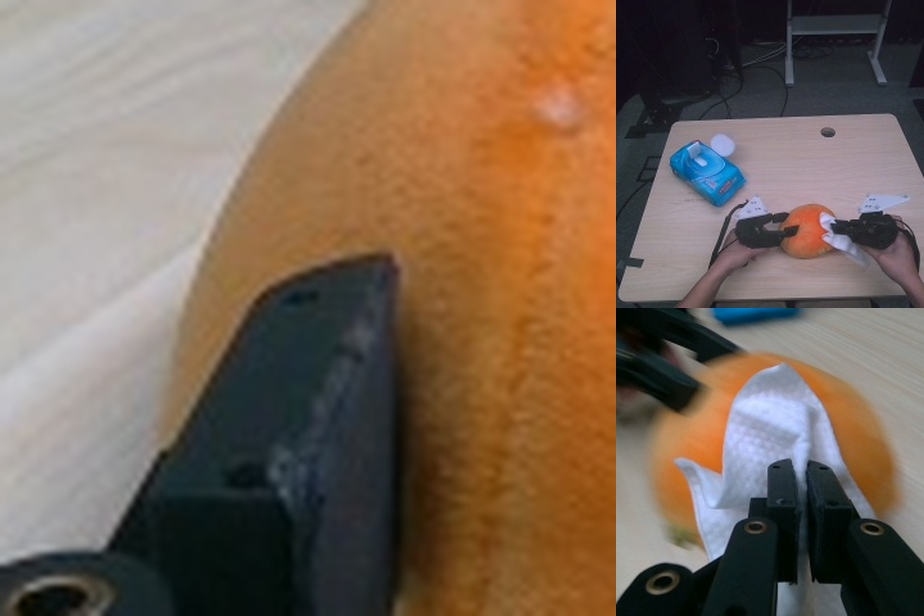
From the viewpoint of this photo, the spot at pixel 104,161 is 22.3 cm away.
Of the spot at pixel 581,447 and the spot at pixel 142,377, the more distant from the viewpoint is the spot at pixel 142,377.
Judging by eye, the spot at pixel 581,384 is 8.7 cm from the camera.
Seen from the camera, the spot at pixel 606,428 lies at a depth of 8.7 cm.
From the lens, the spot at pixel 365,174 is about 10.3 cm away.
